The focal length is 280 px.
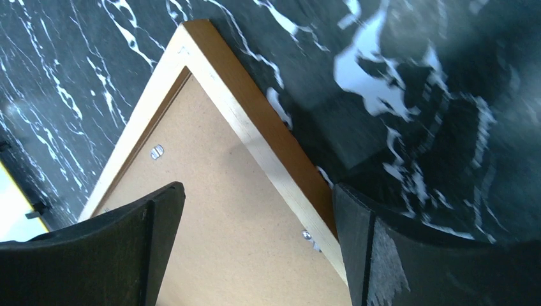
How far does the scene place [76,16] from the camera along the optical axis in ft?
0.71

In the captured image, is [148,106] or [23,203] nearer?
[148,106]

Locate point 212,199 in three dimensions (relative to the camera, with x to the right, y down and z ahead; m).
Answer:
(-0.046, 0.035, 0.217)

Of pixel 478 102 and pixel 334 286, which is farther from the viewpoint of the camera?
pixel 334 286

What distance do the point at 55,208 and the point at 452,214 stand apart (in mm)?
693

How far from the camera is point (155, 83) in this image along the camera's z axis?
0.554ft

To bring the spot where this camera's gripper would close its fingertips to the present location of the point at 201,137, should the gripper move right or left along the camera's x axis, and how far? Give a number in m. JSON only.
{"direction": "left", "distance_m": 0.039}

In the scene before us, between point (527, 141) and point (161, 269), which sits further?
point (161, 269)

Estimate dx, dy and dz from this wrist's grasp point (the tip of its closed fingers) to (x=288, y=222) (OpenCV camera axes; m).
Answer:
(0.019, 0.025, 0.028)

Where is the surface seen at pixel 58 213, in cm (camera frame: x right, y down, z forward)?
(-45.1, 12.3, 58.1)

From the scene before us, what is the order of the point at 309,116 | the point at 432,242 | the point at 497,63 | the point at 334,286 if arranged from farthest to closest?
the point at 334,286 > the point at 309,116 > the point at 497,63 > the point at 432,242

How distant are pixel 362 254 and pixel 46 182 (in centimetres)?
61.1

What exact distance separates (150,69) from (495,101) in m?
0.20

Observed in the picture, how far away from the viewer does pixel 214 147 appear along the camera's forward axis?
7.31 inches

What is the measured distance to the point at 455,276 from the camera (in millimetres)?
53

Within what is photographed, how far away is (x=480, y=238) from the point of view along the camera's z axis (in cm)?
12.0

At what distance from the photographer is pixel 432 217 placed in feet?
0.42

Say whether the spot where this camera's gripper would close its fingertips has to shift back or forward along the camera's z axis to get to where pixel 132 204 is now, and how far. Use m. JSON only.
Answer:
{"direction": "back", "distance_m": 0.041}

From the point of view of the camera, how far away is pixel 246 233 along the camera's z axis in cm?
21.1

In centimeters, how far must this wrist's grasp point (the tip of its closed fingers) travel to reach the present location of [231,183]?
4.7

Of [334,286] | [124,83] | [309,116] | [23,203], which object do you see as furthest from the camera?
[23,203]

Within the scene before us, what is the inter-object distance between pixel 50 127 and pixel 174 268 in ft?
0.83

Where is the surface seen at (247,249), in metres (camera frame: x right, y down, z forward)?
(-0.018, 0.075, 0.221)

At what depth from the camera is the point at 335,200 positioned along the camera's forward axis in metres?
0.14

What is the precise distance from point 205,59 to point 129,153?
13.8 cm

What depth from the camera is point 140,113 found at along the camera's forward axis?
0.636 ft

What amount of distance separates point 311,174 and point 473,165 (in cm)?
7.2
